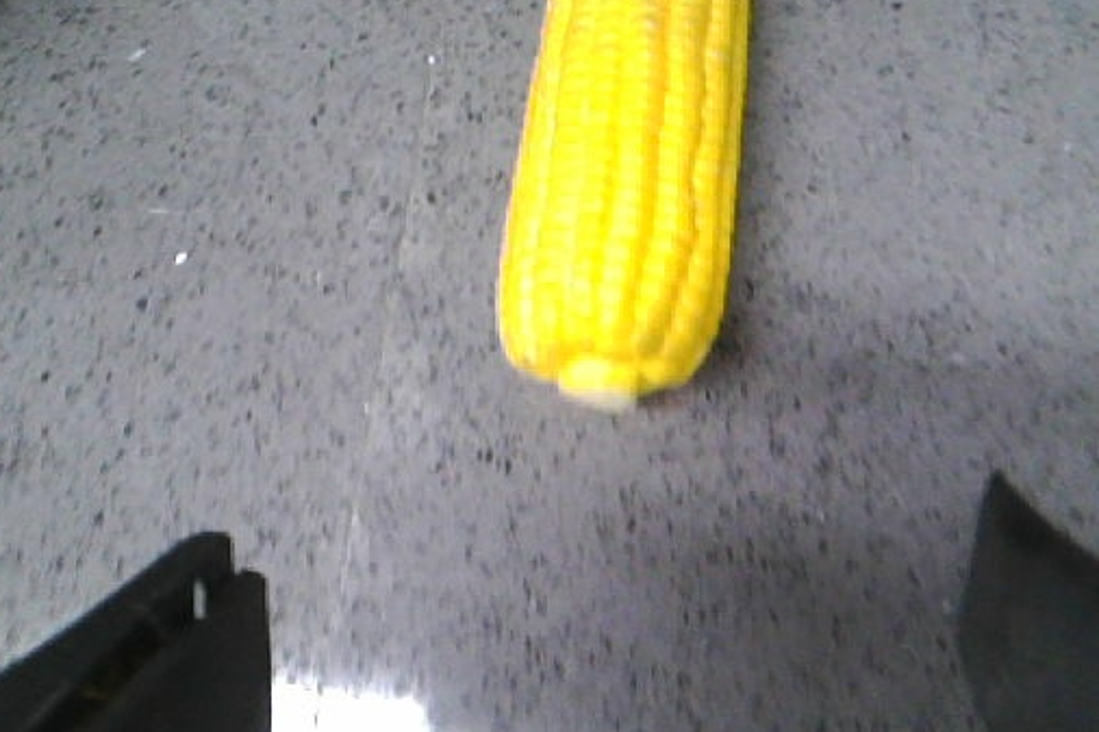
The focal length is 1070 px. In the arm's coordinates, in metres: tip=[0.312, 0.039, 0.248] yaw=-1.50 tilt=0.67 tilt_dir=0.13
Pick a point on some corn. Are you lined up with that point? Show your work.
Corn: at (622, 205)
Going straight down, the gripper lands at: (640, 630)
Error right in the picture ≈ -0.001 m
Error up in the picture ≈ 0.084 m
Picture right, in the arm's axes = (cos(yaw), sin(yaw)) = (cos(-1.50), sin(-1.50)) = (0.071, -0.997)
Picture up, in the arm's axes = (-sin(yaw), cos(yaw)) = (0.997, 0.071)
Move = error right * picture right + error up * picture up = -0.001 * (0.071, -0.997) + 0.084 * (0.997, 0.071) = (0.084, 0.007) m
New position = tip + move = (0.312, 0.039) + (0.084, 0.007) = (0.396, 0.046) m
Length of the move = sqrt(0.084^2 + 0.007^2) = 0.084 m
Lined up (within 0.02 m)? 0.084 >= 0.02, so no
